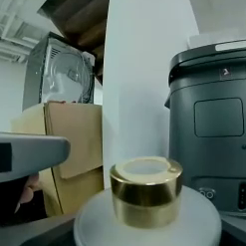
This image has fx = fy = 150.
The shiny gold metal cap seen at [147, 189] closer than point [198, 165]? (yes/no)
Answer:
Yes.
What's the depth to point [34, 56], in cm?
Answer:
141.7 cm.
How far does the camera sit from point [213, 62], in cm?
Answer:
43.0 cm.
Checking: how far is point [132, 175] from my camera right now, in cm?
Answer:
7.0 cm.
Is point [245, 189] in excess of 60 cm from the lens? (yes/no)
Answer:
No.
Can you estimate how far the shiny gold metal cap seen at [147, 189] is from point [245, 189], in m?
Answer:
0.476 m.
